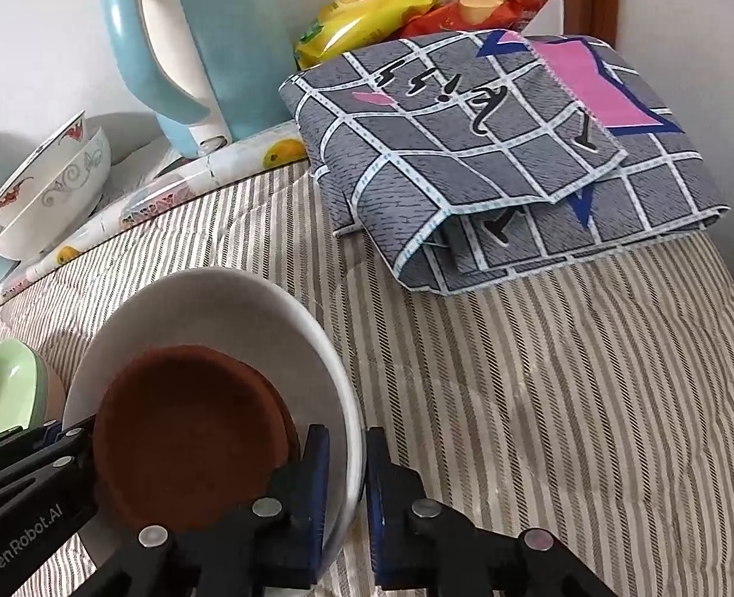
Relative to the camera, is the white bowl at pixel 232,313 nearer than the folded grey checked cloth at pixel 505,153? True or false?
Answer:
true
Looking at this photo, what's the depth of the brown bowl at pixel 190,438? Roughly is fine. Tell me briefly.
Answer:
In camera coordinates, the brown bowl at pixel 190,438 has a depth of 11 cm.
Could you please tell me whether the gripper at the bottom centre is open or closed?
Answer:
It is nearly closed, with only a narrow gap between its jaws.
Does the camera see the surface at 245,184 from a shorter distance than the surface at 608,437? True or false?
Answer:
false
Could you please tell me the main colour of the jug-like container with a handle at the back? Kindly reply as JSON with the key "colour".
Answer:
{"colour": "light blue"}
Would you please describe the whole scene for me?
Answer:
A surface covered with striped, quilted fabric holds a large white bowl with a brown bowl inside it, and black gripper parts are visible along the bottom and left. A folded grey checked cloth with pink and blue patches lies near the back, close to a light blue jug-like container and some yellow and red packets. More bowls are partly visible on the left side.
